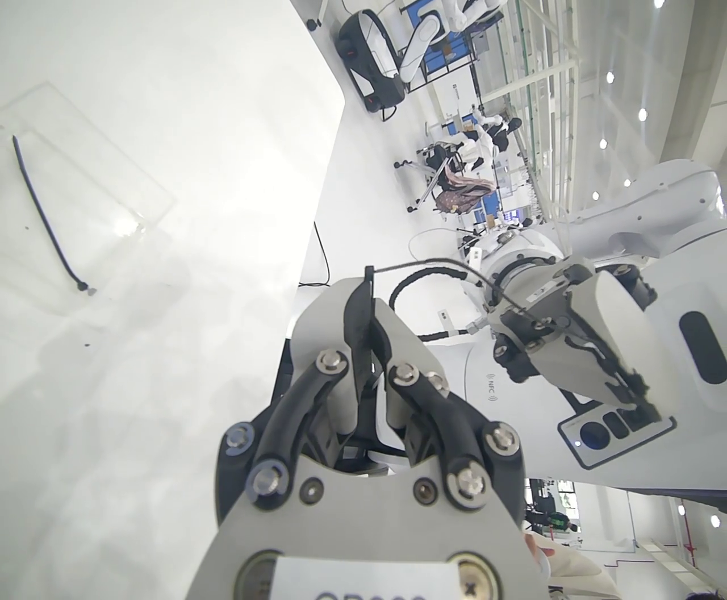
| pixel (257, 260) depth estimate | 0.30 m |
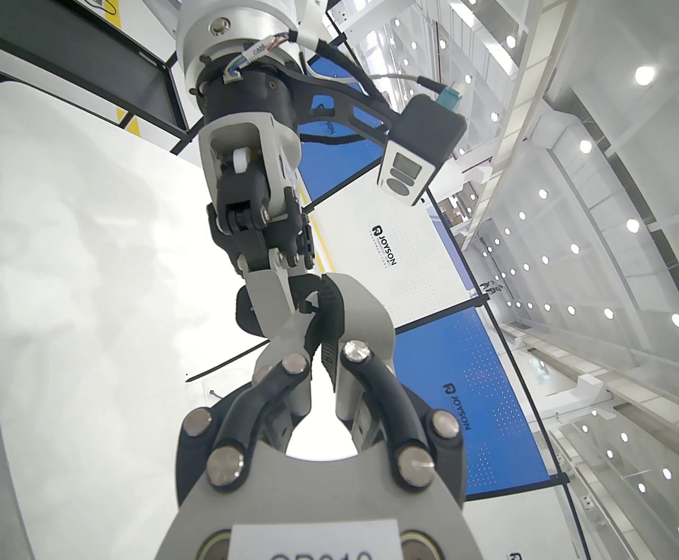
| pixel (442, 390) depth estimate | 1.35 m |
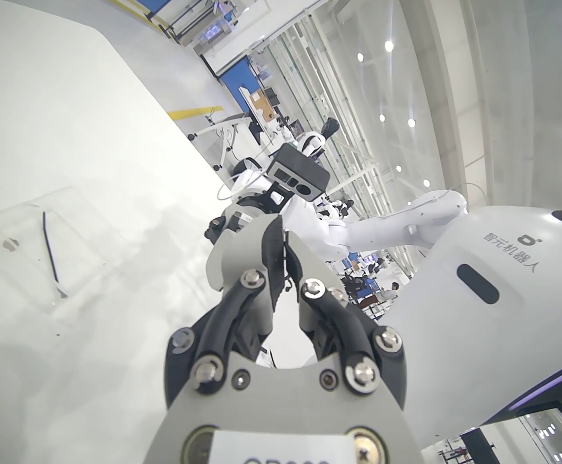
| pixel (203, 154) depth estimate | 2.47 m |
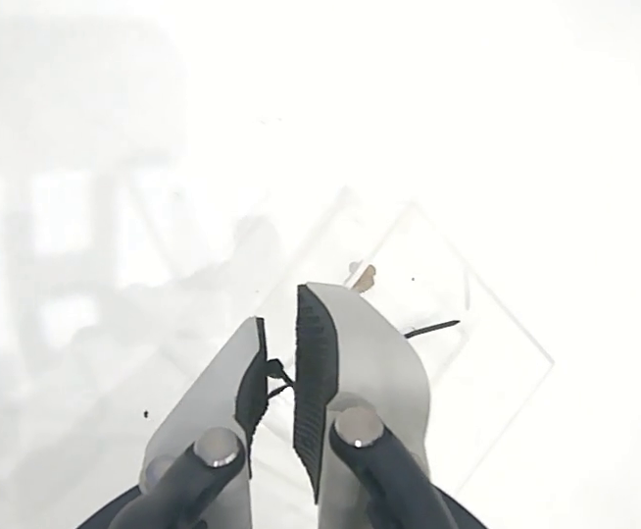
| pixel (149, 95) depth estimate | 0.16 m |
